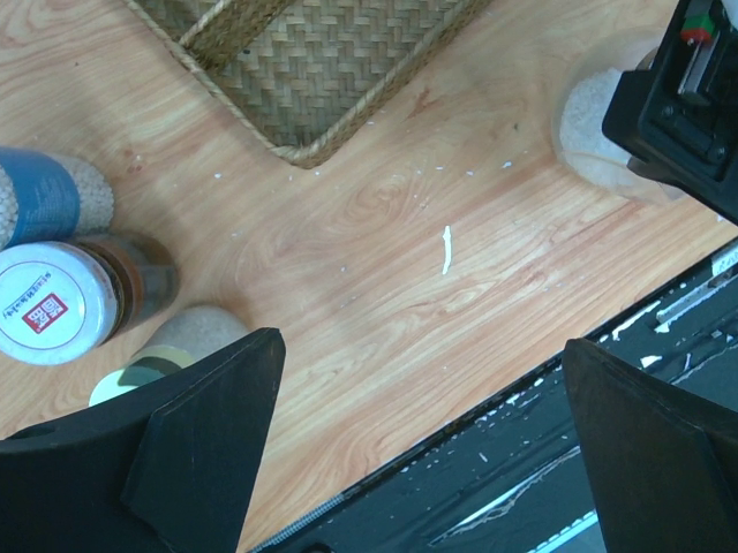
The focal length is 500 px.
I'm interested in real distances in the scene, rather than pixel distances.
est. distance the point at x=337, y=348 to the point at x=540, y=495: 195 mm
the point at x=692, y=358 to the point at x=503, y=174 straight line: 204 mm
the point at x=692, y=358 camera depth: 352 mm
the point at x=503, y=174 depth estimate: 337 mm
